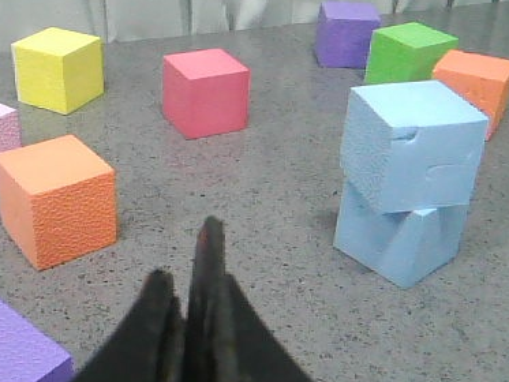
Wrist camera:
- The pink cube seen at (206, 83) less wide than 7 inches?
[1] No [2] Yes
- 2
- The plain blue block seen at (412, 138) less wide than 5.6 inches?
[1] No [2] Yes
- 2
- As seen in the photo, which lies farther from the camera: the pink cube seen at (206, 83) or the plain blue block seen at (412, 138)?
[1] the plain blue block [2] the pink cube
- 2
